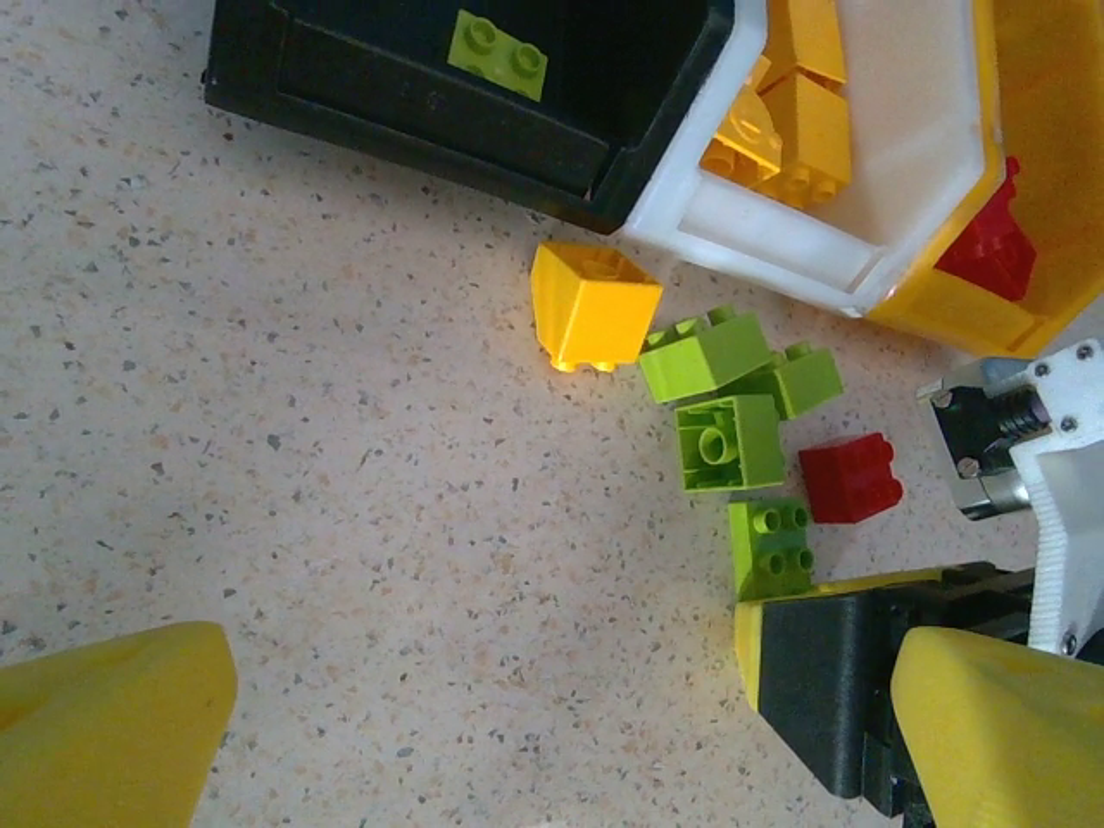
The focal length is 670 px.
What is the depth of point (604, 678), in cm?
22.0
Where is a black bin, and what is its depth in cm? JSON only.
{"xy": [433, 102], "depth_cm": 17.3}
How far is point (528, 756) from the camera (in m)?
0.203
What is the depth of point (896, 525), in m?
0.309
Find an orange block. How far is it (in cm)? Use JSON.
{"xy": [590, 307], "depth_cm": 20.7}
